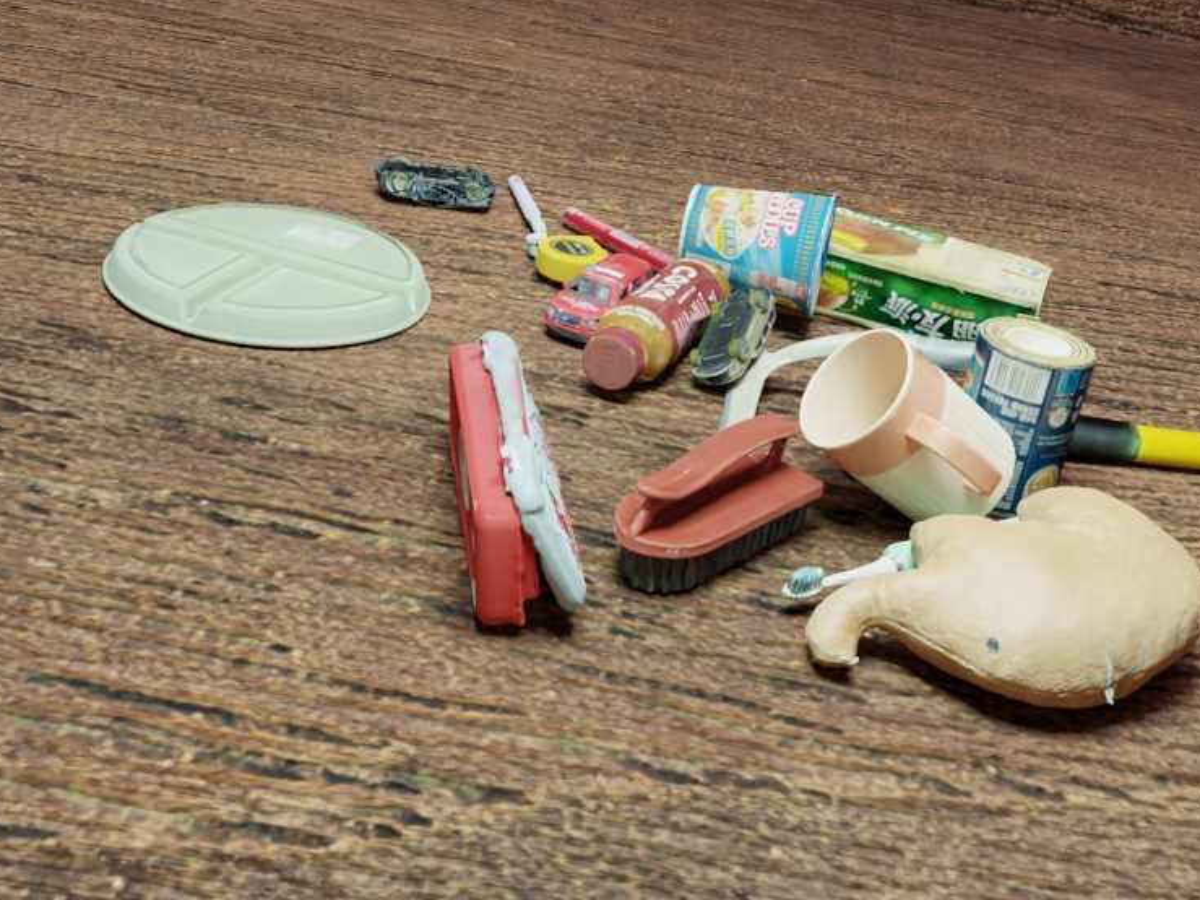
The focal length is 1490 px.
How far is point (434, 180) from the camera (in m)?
1.277
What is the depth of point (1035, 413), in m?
0.915
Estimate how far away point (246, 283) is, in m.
1.058
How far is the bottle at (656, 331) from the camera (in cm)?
105.6
